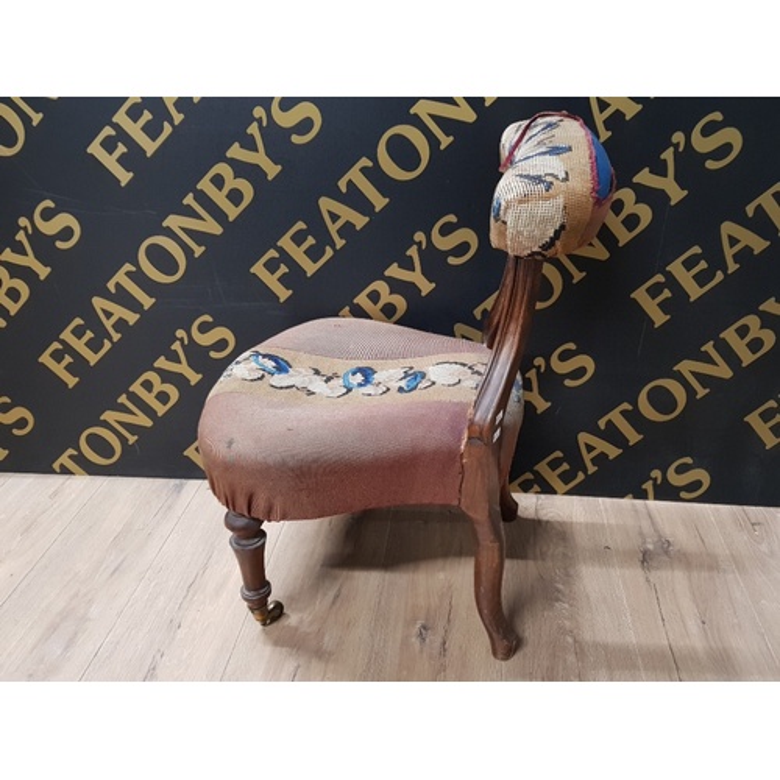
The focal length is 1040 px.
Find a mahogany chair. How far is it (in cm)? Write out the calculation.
Pixel: (404, 389)
Endpoints: (241, 571), (606, 155)
Apparent size = √((606 − 241)² + (571 − 155)²) = 553 px
Actual size ≈ 82.1 cm
Distance = focal length × actual size / apparent size = 1040 × 82.1 / 553 = 154.4 cm
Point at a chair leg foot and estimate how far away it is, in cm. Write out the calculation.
Pixel: (253, 567)
Endpoints: (234, 512), (269, 624)
Apparent size = √((269 − 234)² + (624 − 512)²) = 117 px
Actual size ≈ 18.7 cm
Distance = focal length × actual size / apparent size = 1040 × 18.7 / 117 = 166.2 cm
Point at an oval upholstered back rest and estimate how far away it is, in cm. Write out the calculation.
Pixel: (549, 187)
Endpoints: (531, 258), (570, 114)
Apparent size = √((570 − 531)² + (258 − 114)²) = 149 px
Actual size ≈ 19.7 cm
Distance = focal length × actual size / apparent size = 1040 × 19.7 / 149 = 137.5 cm
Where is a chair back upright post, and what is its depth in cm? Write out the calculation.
Pixel: (506, 343)
Endpoints: (481, 442), (526, 259)
Apparent size = √((526 − 481)² + (442 − 259)²) = 188 px
Actual size ≈ 26.9 cm
Distance = focal length × actual size / apparent size = 1040 × 26.9 / 188 = 148.8 cm
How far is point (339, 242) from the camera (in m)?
1.82
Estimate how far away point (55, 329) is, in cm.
196.9
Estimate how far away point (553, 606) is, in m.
1.76
